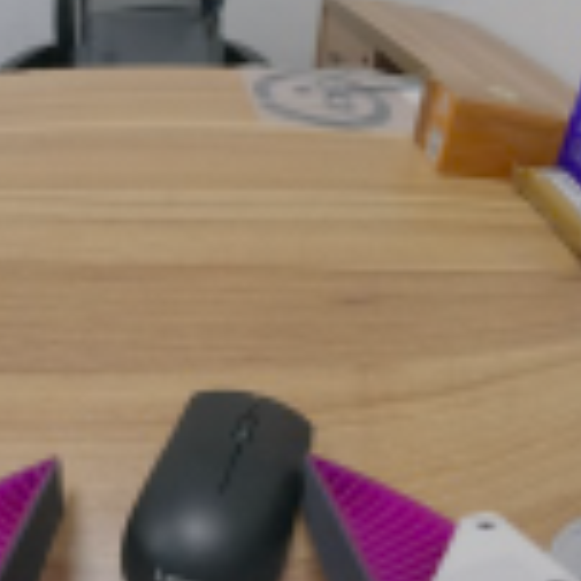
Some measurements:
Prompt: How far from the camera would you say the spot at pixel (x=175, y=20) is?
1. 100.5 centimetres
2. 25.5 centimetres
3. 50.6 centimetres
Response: 1

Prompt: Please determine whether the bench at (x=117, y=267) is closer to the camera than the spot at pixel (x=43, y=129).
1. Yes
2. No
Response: 1

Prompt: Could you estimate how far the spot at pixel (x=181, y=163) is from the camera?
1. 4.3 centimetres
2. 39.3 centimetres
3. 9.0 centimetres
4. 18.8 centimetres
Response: 2

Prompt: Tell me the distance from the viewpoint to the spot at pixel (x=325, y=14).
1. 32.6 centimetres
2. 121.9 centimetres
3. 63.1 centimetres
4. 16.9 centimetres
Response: 2

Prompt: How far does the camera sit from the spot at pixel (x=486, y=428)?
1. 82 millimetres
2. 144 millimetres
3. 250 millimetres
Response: 3

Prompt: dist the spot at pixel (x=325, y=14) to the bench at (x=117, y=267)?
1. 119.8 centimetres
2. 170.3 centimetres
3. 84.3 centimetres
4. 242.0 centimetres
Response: 1

